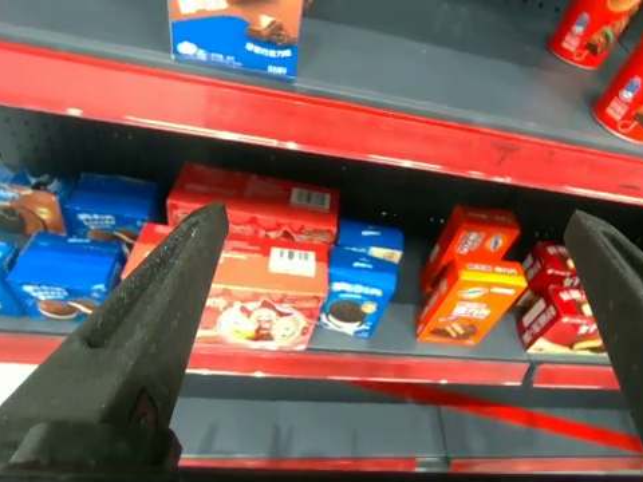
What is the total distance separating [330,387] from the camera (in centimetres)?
100.6

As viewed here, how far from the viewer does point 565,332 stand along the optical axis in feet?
2.214

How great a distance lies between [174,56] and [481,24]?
352mm

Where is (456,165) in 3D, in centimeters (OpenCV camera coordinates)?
(11.5, -6.5, 36.6)

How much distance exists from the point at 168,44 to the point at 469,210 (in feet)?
1.560

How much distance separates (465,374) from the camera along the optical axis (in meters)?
0.719

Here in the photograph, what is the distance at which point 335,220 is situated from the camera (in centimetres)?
64.4

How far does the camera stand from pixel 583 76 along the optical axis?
461mm

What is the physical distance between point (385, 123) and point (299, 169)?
1.330 feet

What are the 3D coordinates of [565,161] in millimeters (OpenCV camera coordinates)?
(214, -70, 365)

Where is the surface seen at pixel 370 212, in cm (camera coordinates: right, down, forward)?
(9.2, -5.4, 81.0)

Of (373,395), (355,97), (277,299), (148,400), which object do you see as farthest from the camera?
(373,395)

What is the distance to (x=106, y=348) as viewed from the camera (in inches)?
3.35

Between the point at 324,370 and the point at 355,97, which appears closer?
the point at 355,97

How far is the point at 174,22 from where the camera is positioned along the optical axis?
0.322 m

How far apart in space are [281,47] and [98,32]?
140 mm

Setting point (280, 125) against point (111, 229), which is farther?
point (111, 229)

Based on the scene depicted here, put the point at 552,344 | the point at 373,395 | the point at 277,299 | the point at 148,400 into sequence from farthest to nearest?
the point at 373,395 → the point at 552,344 → the point at 277,299 → the point at 148,400

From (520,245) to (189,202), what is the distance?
620 millimetres

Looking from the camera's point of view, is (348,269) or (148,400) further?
(348,269)

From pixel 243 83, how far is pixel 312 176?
417 millimetres

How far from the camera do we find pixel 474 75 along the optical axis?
16.04 inches

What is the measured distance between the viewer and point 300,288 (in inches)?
22.94
